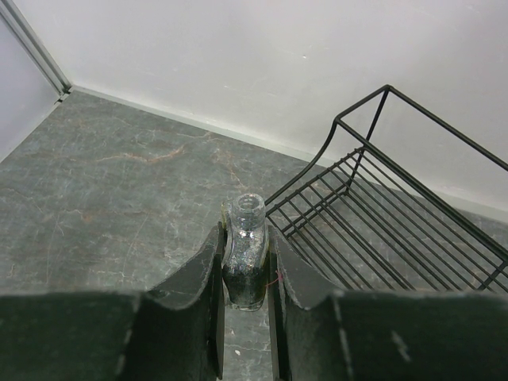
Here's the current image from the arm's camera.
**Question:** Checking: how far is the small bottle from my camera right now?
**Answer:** approx. 11.3 cm

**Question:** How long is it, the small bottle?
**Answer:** approx. 4.5 cm

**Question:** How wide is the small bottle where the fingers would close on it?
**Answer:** approx. 1.5 cm

